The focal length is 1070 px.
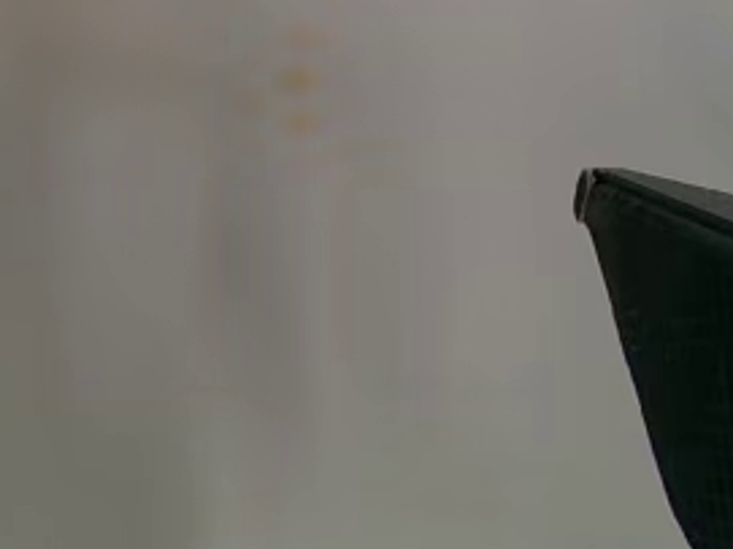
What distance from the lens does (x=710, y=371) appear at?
8.7 centimetres

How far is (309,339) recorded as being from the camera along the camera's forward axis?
21.8 centimetres

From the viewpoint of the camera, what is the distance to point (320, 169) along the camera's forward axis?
252 millimetres

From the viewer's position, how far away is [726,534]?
86mm

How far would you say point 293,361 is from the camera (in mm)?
215

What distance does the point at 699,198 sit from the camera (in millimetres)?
94

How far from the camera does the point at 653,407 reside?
9.7cm

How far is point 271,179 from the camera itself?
0.247 m

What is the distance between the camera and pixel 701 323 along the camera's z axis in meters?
0.088
